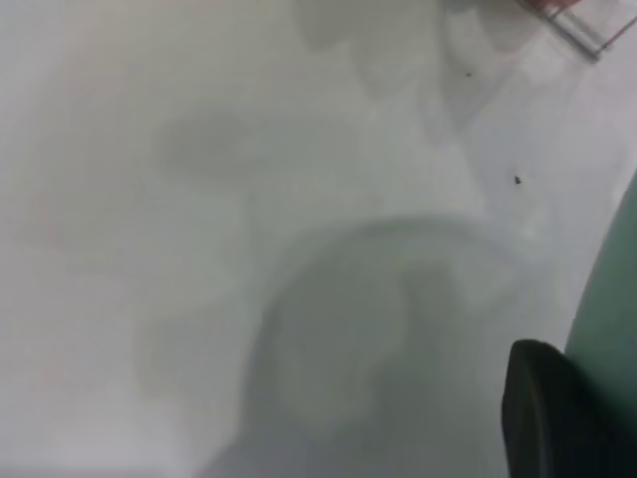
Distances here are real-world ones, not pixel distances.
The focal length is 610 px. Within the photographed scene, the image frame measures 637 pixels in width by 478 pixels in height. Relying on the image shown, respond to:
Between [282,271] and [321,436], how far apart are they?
0.208 feet

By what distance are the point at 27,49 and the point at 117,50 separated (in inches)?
1.28

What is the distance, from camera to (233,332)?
8.69 inches

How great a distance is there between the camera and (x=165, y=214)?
0.744 ft

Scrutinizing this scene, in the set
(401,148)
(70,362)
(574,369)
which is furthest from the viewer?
(401,148)

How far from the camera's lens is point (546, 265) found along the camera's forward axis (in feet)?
0.978

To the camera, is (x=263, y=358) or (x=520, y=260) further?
(x=520, y=260)

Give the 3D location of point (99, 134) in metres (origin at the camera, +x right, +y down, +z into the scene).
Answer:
(-0.083, -0.041, 0.227)

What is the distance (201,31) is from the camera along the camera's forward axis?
0.263m

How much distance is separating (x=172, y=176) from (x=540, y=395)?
16.9 cm

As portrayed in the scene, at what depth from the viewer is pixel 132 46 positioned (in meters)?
0.246

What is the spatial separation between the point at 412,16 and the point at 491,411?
0.203 m

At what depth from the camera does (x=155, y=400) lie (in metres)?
0.203

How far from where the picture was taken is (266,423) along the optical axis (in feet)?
0.700

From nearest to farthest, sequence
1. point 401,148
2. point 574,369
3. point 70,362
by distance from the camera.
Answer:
1. point 574,369
2. point 70,362
3. point 401,148

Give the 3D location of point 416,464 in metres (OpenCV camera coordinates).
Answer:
(0.035, 0.083, 0.233)

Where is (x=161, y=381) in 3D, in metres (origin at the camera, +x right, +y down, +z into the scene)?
(-0.055, 0.045, 0.206)

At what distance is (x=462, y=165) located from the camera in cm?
29.8

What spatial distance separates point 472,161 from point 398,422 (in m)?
0.136

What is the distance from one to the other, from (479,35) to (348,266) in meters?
0.172

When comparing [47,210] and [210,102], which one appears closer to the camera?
[47,210]

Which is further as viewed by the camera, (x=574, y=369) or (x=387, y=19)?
(x=387, y=19)

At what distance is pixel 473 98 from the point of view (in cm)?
31.9
